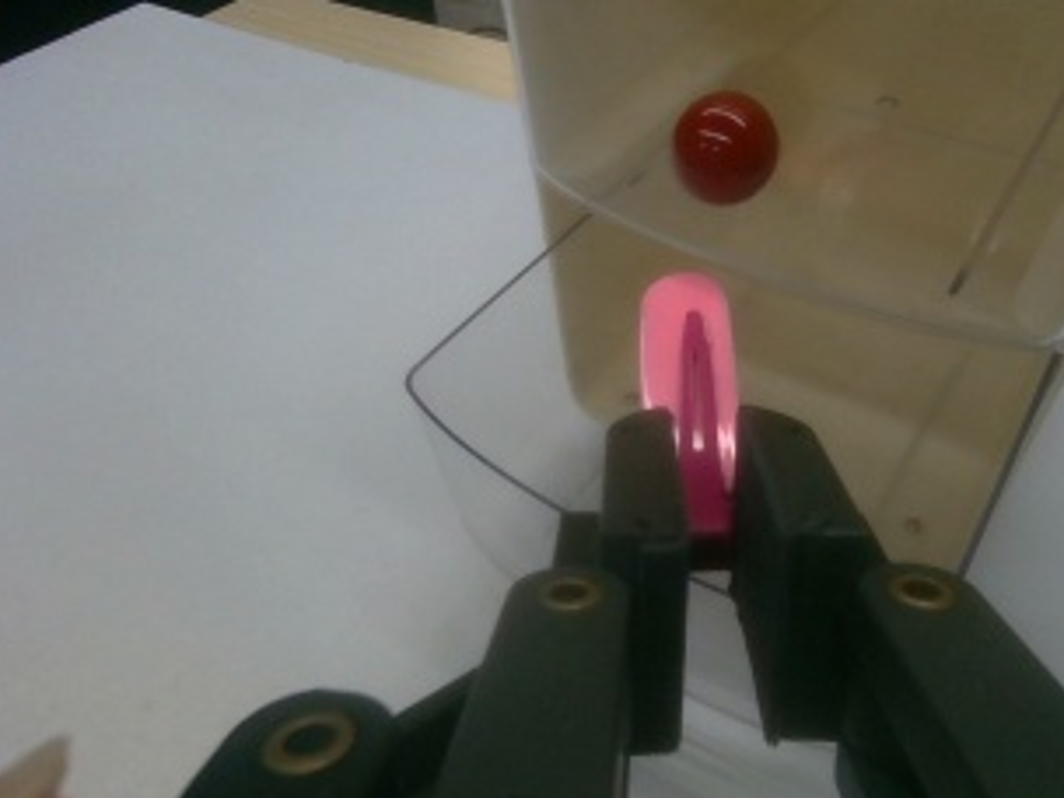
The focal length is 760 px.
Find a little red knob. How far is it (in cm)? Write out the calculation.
Position in the image: (726, 145)
Endpoints: (686, 186), (763, 109)
Apparent size = √((763 - 686)² + (186 - 109)²) = 109 px
Physical size ≈ 1.6 cm
Depth = focal length × physical size / apparent size = 760 × 1.6 / 109 = 11.2 cm
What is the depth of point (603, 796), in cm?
4.9
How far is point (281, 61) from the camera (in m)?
0.45
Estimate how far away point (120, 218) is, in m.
0.36
